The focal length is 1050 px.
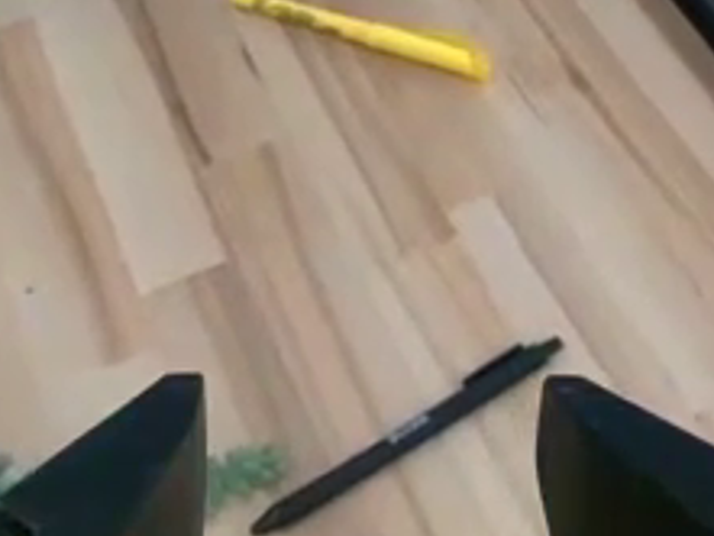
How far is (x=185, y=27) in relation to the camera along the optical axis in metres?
0.525

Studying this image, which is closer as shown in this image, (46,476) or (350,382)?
(46,476)

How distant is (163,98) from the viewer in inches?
19.83

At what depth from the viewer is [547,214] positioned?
470mm

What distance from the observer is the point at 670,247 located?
46.2cm

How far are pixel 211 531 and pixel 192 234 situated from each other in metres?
0.134

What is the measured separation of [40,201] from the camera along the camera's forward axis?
1.568ft

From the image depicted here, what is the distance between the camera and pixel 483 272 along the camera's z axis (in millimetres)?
458

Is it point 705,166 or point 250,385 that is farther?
point 705,166

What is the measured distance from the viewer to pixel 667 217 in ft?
1.539

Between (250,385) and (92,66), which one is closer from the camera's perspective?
(250,385)

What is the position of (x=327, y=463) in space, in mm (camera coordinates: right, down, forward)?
(-12, 77, 419)

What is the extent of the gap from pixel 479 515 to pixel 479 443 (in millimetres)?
28

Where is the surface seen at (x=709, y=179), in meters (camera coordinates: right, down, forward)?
(0.156, -0.040, 0.478)

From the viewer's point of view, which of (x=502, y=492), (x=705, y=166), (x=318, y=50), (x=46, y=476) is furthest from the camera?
(x=318, y=50)

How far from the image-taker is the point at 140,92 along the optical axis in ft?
1.660

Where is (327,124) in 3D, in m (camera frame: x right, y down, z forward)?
(-0.015, -0.068, 0.496)

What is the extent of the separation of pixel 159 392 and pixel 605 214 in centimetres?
39.3

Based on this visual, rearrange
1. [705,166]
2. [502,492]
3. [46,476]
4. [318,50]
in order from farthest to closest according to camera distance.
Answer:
[318,50], [705,166], [502,492], [46,476]

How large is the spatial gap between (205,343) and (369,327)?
7.0 cm

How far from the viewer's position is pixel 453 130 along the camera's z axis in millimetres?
493

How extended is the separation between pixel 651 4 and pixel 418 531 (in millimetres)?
287
